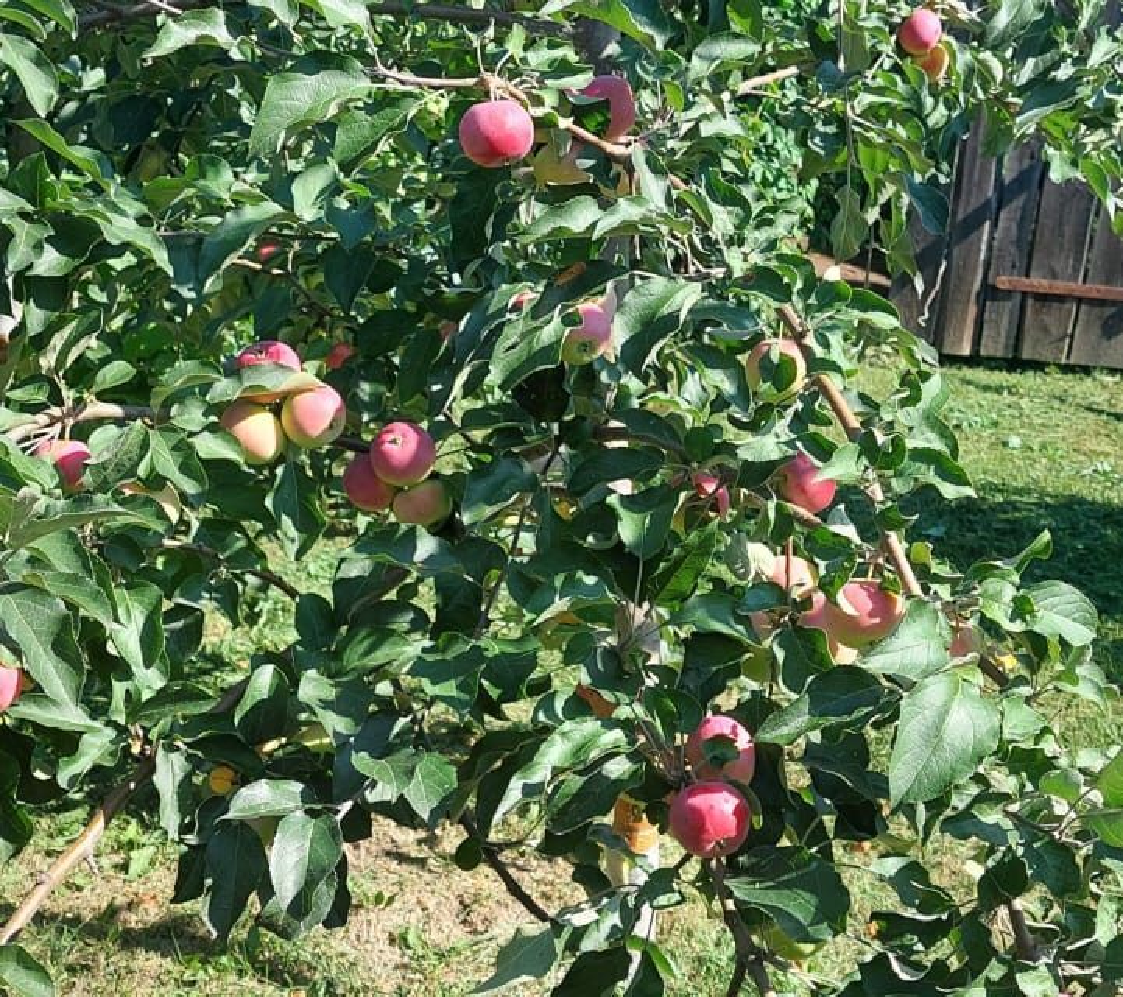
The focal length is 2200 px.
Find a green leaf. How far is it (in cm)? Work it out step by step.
Location: (563, 757)
Edges: (492, 817), (619, 725)
Size in pixels = √((619 − 492)² + (817 − 725)²) = 157 px
Physical size ≈ 10.6 cm
Distance from the camera = focal length × physical size ÷ size in pixels = 2200 × 10.6 ÷ 157 = 148.5 cm
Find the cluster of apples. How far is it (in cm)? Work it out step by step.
Location: (517, 125)
Edges: (460, 142), (634, 102)
Size in pixels = √((634 − 460)² + (142 − 102)²) = 179 px
Physical size ≈ 12.6 cm
Distance from the camera = focal length × physical size ÷ size in pixels = 2200 × 12.6 ÷ 179 = 154.9 cm
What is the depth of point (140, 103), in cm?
223.3
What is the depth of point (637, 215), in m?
1.468
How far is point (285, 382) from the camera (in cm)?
164.8
